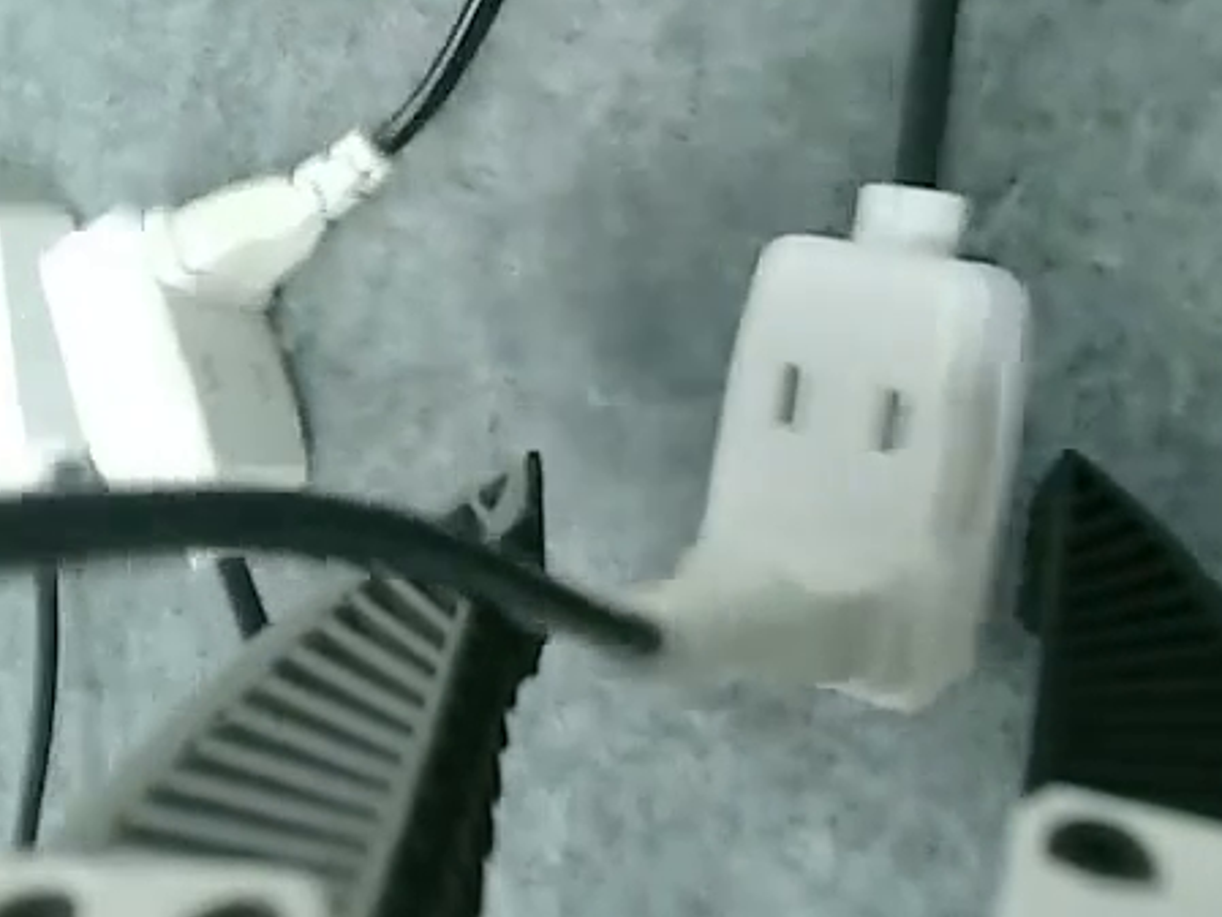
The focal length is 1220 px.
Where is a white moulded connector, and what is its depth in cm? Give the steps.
Location: (842, 561)
Edge pixels: (797, 682), (894, 185)
Size in pixels = √((894 − 797)² + (682 − 185)²) = 506 px
True size ≈ 5.6 cm
Distance from the camera = focal length × true size / size in pixels = 1220 × 5.6 / 506 = 13.5 cm
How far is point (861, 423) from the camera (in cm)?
13.5
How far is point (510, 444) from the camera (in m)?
0.184
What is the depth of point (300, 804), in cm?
8.0
